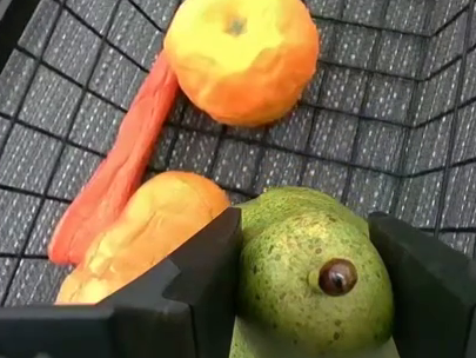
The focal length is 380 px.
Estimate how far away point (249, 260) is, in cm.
9.4
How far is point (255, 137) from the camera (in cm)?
22.7
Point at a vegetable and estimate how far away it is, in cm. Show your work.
Location: (95, 209)
Opposite edges: (105, 157), (140, 178)
Span in pixels = √((140 - 105)² + (178 - 157)²) = 41 px
Actual span ≈ 2.2 cm
Distance from the camera = focal length × actual span / span in pixels = 380 × 2.2 / 41 = 20.4 cm
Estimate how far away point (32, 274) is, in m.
0.23
